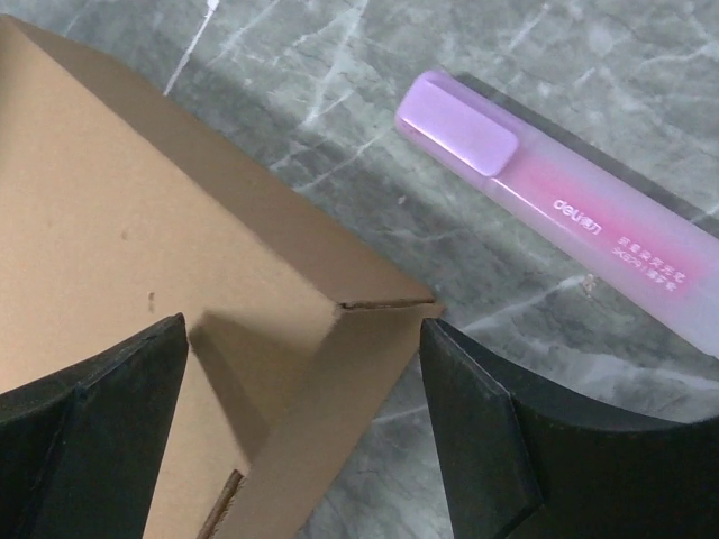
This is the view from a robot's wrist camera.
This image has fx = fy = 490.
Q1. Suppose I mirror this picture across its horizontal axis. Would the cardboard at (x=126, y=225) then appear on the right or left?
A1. Left.

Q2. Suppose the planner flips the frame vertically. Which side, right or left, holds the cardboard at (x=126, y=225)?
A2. Left.

